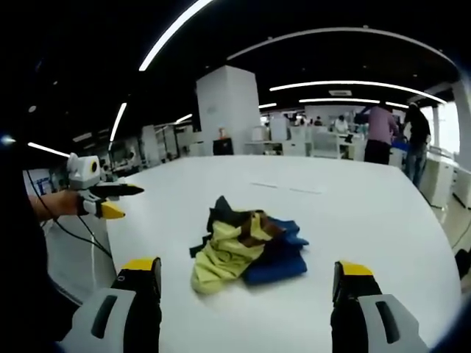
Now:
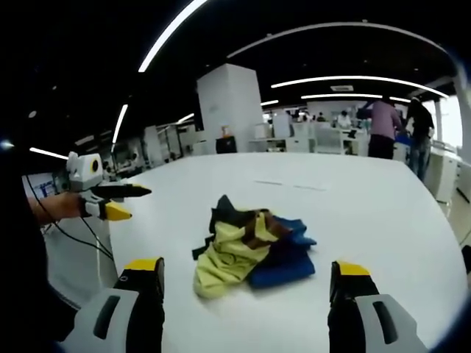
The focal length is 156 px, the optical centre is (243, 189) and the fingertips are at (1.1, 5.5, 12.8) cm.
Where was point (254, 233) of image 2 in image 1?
[250, 232]
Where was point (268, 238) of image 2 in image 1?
[263, 237]
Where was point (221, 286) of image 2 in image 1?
[218, 282]
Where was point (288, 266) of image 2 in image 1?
[281, 264]
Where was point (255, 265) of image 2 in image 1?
[250, 263]
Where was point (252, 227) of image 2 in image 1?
[247, 227]
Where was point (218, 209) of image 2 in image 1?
[216, 209]
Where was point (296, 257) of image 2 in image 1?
[289, 256]
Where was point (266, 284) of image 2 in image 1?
[260, 281]
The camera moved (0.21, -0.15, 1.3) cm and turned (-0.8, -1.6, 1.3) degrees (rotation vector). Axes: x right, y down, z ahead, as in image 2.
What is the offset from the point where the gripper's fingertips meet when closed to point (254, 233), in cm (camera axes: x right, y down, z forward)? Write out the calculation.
Match in image 1: (250, 232)
Lens distortion: small
With the camera's turn undone = (250, 232) rotated by (0.8, 1.6, -1.3) degrees = (255, 230)
Disparity in y = 230 − 233 = -3 px, too small to triangulate
Depth ≈ 21.9 cm
Right of the camera = (x − centre x) × depth ÷ focal length = (254 − 243) × 21.9 ÷ 156 = 1.5 cm
Down from the camera = (y − centre y) × depth ÷ focal length = (233 − 189) × 21.9 ÷ 156 = 6.2 cm
From the fingertips = (right, down, depth) − fingertips = (1.5, 6.2, 21.9) − (1.1, 5.5, 12.8) = (0.4, 0.7, 9.1) cm
Between the fingers? no
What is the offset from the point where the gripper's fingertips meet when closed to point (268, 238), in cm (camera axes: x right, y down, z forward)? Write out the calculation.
Match in image 1: (263, 237)
Lens distortion: small
With the camera's turn undone = (263, 237) rotated by (0.8, 1.6, -1.3) degrees = (268, 234)
Disparity in y = 234 − 238 = -4 px, too small to triangulate
Depth ≈ 21.4 cm
Right of the camera ≈ 3.6 cm
Down from the camera ≈ 7.0 cm
From the fingertips = (right, down, depth) − fingertips = (3.6, 7.0, 21.4) − (1.1, 5.5, 12.8) = (2.5, 1.5, 8.6) cm
Between the fingers? no
